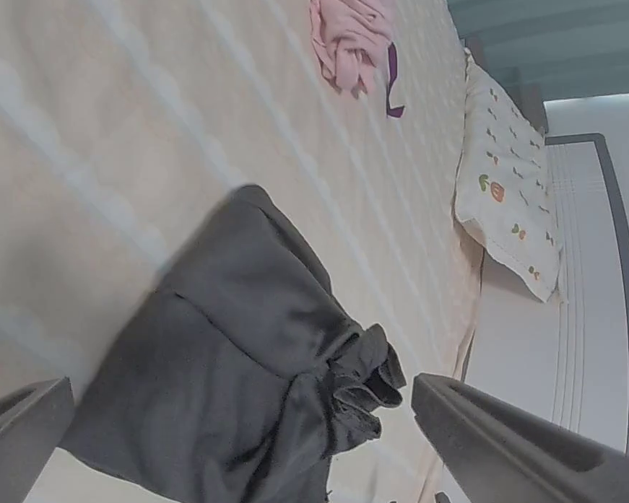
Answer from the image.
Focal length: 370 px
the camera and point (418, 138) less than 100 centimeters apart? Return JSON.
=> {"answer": true}
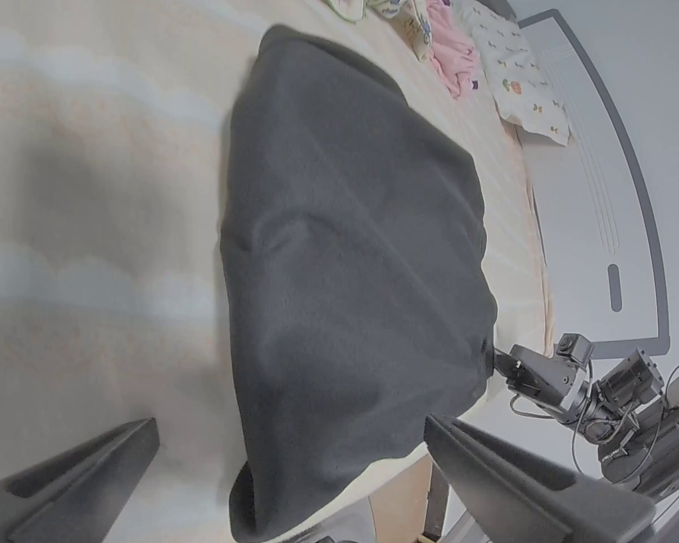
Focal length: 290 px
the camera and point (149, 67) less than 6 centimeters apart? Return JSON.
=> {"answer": false}
